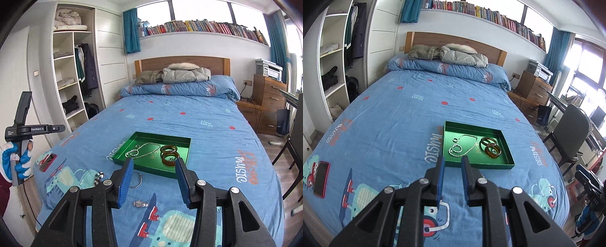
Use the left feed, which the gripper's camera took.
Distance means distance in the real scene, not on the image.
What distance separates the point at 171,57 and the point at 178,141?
5.123 feet

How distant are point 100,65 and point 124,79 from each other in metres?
0.645

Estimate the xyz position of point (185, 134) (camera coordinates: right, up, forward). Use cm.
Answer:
(17.2, -2.6, 63.3)

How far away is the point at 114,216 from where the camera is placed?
277mm

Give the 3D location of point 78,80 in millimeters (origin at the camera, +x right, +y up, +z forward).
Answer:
(-989, 639, 1193)

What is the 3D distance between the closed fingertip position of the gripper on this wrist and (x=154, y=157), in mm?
373

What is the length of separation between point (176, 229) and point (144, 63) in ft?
6.884

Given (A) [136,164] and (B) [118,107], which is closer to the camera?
(A) [136,164]

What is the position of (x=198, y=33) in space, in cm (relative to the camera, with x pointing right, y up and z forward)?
(68.4, 147.3, 124.1)

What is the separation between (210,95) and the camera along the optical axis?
1.218 metres

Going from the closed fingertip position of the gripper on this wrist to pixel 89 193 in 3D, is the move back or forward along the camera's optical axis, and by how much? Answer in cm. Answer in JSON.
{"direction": "back", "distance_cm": 6.3}

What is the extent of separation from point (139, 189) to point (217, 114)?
794mm

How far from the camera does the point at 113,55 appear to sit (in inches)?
61.46

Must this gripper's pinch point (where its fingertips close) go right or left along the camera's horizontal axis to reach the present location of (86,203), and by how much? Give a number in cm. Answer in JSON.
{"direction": "left", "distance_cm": 5.1}

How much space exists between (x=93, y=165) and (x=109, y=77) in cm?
156.1

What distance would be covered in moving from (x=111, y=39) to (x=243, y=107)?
2265 mm

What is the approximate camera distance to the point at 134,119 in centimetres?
86.4

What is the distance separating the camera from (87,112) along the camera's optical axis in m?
1.525

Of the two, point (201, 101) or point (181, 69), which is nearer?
point (201, 101)

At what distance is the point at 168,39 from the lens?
57.51 inches

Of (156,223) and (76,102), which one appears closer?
(156,223)

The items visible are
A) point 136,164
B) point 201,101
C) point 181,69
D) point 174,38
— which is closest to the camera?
point 136,164

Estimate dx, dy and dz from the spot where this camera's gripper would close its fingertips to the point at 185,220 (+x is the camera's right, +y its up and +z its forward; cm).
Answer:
(8.7, -21.9, 12.1)

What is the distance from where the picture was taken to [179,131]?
664mm

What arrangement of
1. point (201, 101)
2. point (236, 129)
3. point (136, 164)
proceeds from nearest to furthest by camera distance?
point (136, 164) → point (236, 129) → point (201, 101)

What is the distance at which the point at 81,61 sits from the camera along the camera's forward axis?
1.180 meters

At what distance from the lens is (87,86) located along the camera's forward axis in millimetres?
1342
